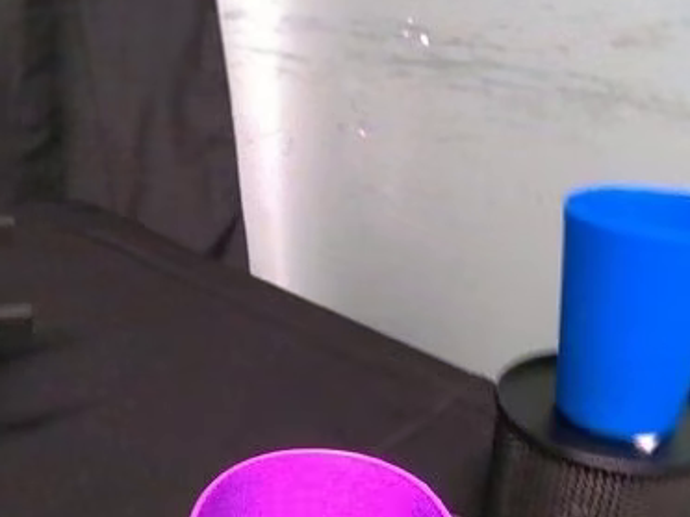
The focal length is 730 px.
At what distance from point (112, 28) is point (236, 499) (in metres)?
0.820

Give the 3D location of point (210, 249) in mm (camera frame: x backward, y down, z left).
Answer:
(-967, -12, 180)

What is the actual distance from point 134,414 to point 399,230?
0.527 metres

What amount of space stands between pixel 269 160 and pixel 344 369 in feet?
1.965

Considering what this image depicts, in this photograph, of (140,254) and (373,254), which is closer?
(140,254)

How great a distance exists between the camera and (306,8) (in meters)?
0.935

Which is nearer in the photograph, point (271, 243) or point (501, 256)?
point (501, 256)

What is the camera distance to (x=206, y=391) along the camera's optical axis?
18.60 inches

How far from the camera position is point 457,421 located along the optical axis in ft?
1.490

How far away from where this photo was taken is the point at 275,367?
506 mm

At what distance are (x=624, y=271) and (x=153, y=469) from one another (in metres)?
0.267

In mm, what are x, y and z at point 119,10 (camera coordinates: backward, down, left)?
(-859, -294, 267)

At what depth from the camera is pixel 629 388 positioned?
26.6cm

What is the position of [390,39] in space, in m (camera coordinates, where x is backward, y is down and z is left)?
(-0.853, -0.246, -0.049)

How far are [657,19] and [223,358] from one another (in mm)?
454

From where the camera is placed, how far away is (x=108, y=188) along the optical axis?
2.980ft

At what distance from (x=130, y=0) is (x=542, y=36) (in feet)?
1.534

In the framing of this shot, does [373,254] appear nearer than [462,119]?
No

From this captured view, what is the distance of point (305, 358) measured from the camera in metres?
0.520

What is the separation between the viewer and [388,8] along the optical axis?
0.844 m

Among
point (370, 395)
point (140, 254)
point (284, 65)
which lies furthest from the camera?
point (284, 65)

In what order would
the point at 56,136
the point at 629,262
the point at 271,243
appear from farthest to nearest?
the point at 271,243 → the point at 56,136 → the point at 629,262

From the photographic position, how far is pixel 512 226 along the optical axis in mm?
795
